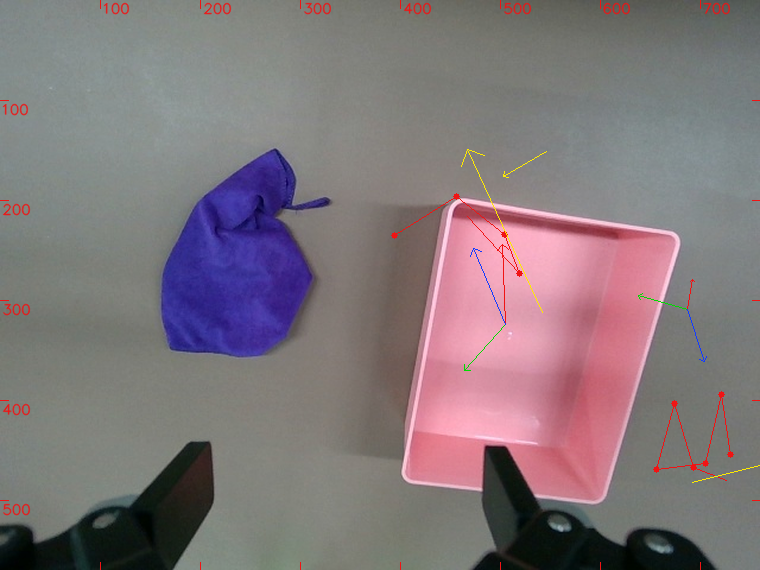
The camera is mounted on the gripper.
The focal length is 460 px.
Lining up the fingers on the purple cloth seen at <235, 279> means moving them 0.162 metres left and 0.023 metres up.
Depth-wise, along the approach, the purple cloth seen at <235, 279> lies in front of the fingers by 0.395 metres.
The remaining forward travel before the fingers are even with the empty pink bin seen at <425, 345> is 0.323 metres.
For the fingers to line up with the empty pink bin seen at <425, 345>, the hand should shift 0.059 metres right.
